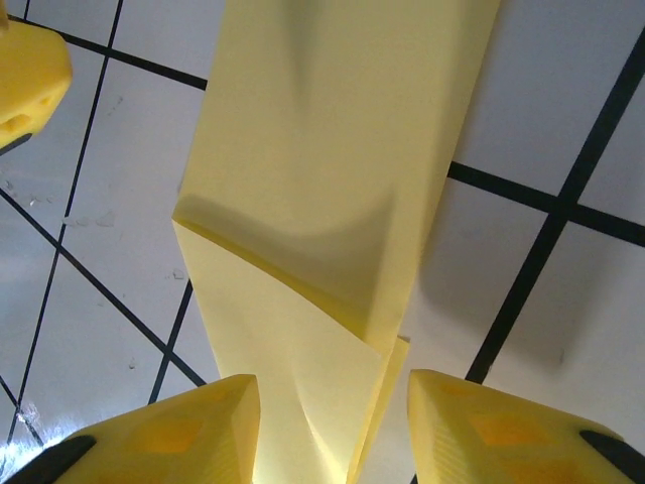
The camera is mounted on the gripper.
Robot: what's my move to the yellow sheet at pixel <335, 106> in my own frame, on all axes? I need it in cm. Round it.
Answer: 0 to the right / 6 up / 6 forward
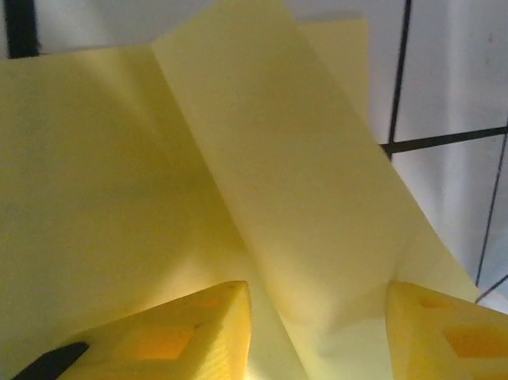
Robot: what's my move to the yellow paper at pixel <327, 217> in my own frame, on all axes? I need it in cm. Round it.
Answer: 0 to the right / 2 up / 1 forward
